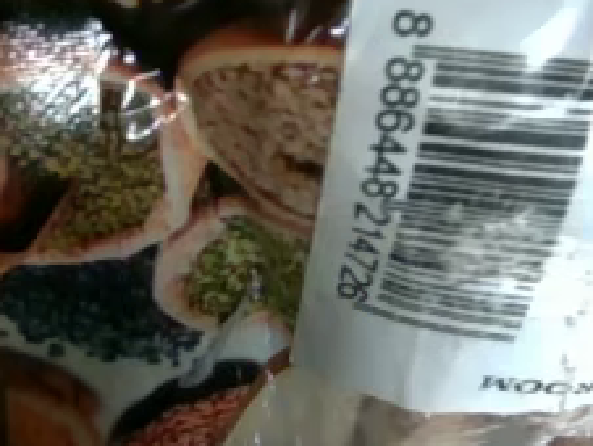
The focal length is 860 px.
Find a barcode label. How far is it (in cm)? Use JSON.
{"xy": [505, 119], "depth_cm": 6.6}
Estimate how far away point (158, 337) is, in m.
0.074
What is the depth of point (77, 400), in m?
0.076
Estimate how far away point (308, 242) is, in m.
0.072
